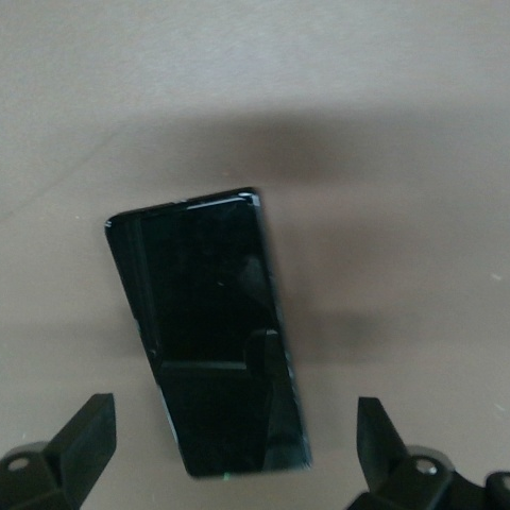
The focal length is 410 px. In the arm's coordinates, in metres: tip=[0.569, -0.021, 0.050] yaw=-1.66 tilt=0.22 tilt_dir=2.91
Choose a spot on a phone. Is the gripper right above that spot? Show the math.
Phone: pixel (206, 330)
Where the gripper would land: (247, 347)
Offset right in the picture: about -0.020 m
Offset up in the picture: about 0.008 m
Picture right, in the arm's axes = (cos(yaw), sin(yaw)) = (cos(-1.66), sin(-1.66)) = (-0.089, -0.996)
Picture up, in the arm's axes = (-sin(yaw), cos(yaw)) = (0.996, -0.089)
Move = offset right * picture right + offset up * picture up = -0.020 * (-0.089, -0.996) + 0.008 * (0.996, -0.089) = (0.010, 0.019) m
Target = tip + move = (0.569, -0.021) + (0.010, 0.019) = (0.579, -0.002) m
Distance to move = sqrt(0.010^2 + 0.019^2) = 0.021 m
Lined up (within 0.02 m)? 0.021 >= 0.02, so no
